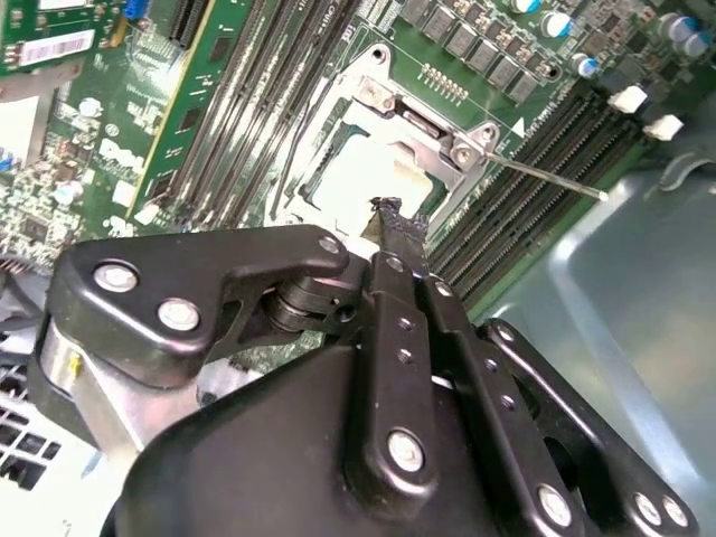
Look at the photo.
Q: Is it the point at (517, 111) or the point at (493, 405) that's farther from the camera?
A: the point at (517, 111)
Q: Which one is farther, camera-wise: the point at (220, 135) or the point at (64, 44)?
A: the point at (220, 135)
Q: whether the point at (370, 152) is farther from the viewer than the point at (39, 423)
A: no
Q: Camera-to-point at (112, 374) range? Measure in cm.
A: 6.9 centimetres
Q: distance from the point at (220, 135) to the point at (493, 405)? Measure in cm.
A: 15.8 centimetres
